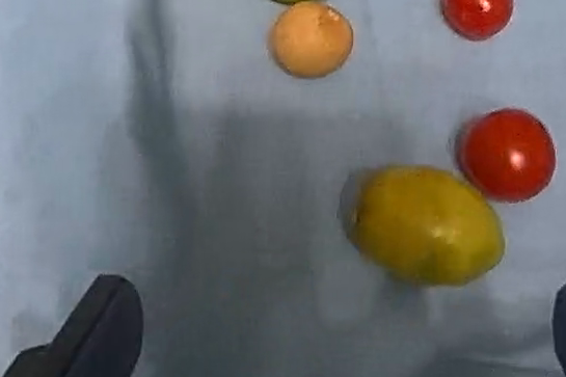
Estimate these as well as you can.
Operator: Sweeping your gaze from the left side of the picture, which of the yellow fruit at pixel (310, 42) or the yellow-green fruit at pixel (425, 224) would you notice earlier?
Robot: the yellow fruit
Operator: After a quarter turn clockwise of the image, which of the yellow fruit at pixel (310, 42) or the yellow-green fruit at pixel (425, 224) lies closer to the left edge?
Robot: the yellow-green fruit
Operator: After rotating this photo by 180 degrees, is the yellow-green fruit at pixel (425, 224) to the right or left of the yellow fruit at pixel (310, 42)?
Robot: left
